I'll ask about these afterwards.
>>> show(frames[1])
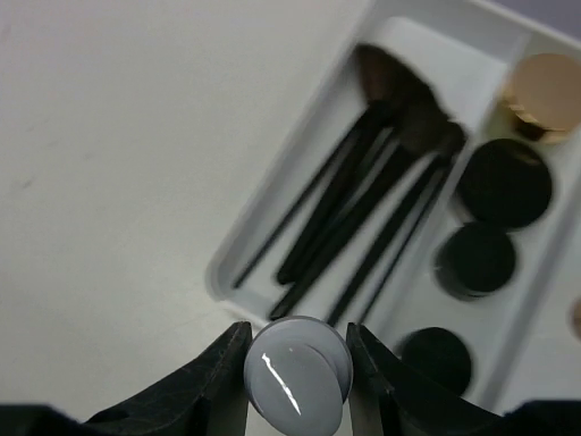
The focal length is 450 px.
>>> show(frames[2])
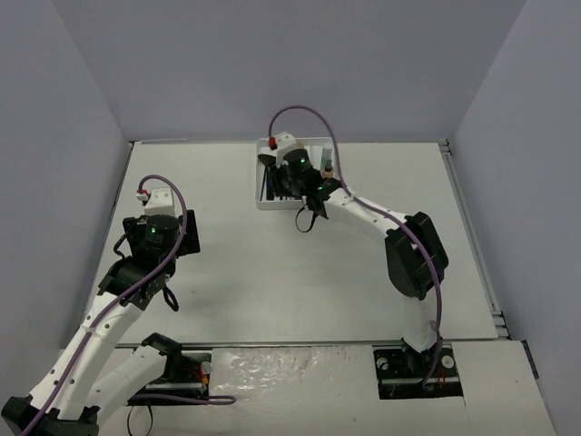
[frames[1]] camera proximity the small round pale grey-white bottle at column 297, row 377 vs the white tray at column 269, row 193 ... small round pale grey-white bottle
